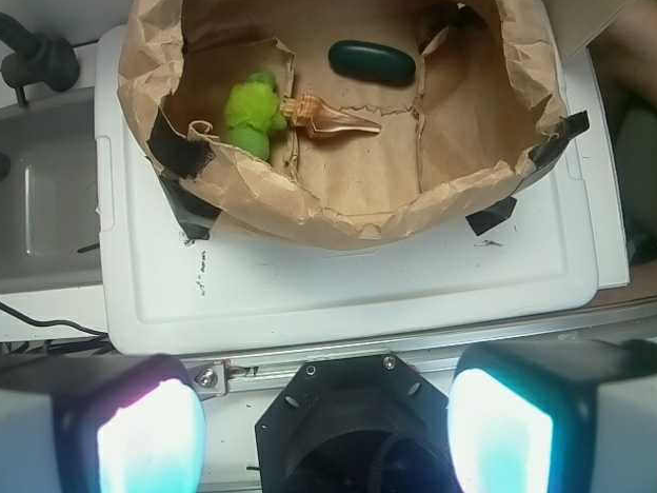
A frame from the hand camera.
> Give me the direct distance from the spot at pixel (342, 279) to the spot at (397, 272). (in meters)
0.044 m
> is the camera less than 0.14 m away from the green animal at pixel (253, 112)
no
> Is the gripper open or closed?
It is open.
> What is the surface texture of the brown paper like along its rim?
The brown paper is crumpled and creased along its rim.
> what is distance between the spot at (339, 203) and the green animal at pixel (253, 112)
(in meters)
0.097 m
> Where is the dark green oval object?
It is inside the brown paper container.
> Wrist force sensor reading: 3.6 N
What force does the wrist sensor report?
3.6 N
